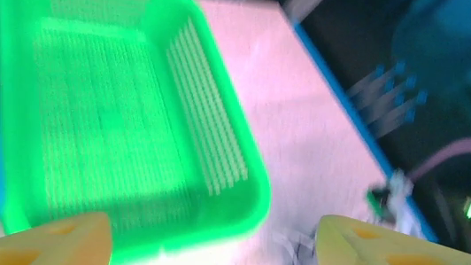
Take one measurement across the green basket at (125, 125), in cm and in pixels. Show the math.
Real size ~ 25.5 cm
Edges: (2, 106), (236, 99)
Size in the image = sqrt((236 - 2)**2 + (106 - 99)**2) = 234 px
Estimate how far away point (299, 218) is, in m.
0.514
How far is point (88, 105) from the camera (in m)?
0.435
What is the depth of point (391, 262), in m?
0.068
